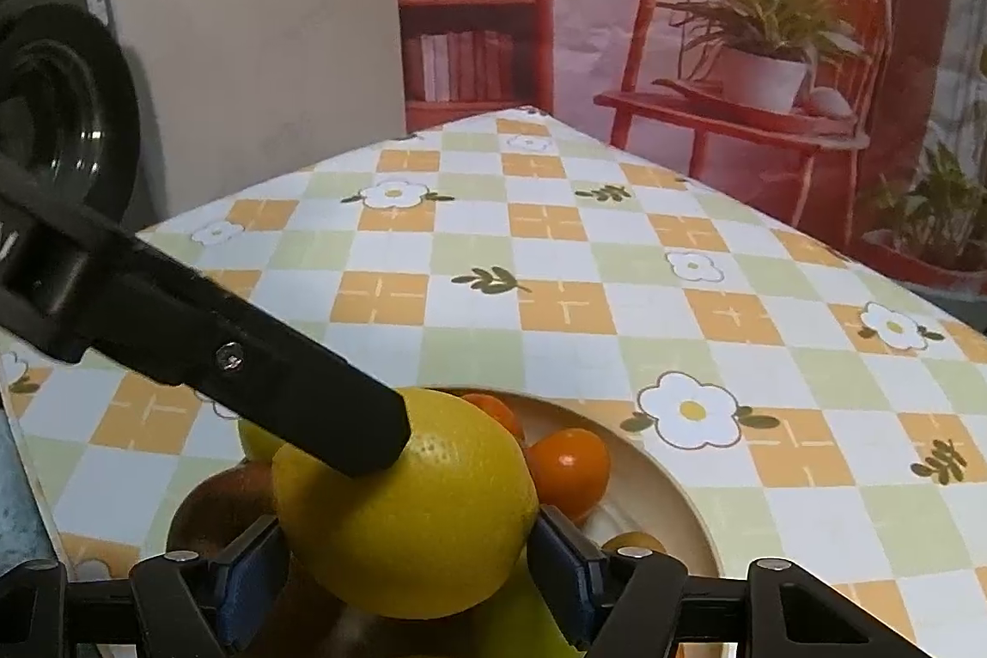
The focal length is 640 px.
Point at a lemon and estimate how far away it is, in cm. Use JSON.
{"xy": [420, 539], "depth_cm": 11.9}
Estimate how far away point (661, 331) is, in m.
0.352
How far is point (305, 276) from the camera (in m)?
0.411
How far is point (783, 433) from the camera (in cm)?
28.6
